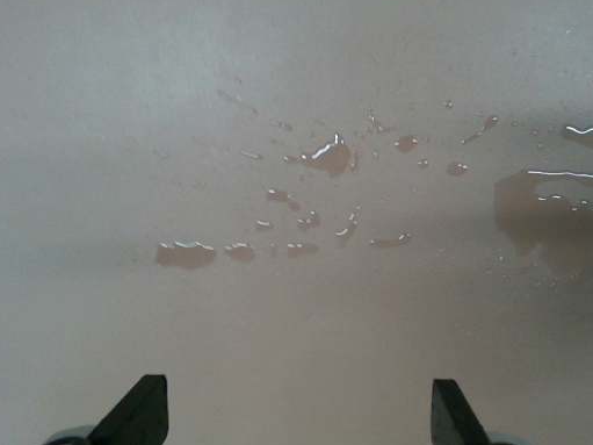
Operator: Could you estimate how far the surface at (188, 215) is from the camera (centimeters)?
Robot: 51 centimeters
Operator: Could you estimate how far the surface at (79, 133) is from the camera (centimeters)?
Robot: 50 centimeters
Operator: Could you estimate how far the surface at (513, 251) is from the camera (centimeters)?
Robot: 46 centimeters
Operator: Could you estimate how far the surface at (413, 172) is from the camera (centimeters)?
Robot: 45 centimeters
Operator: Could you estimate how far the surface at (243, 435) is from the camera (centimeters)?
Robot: 58 centimeters
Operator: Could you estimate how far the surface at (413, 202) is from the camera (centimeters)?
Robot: 46 centimeters
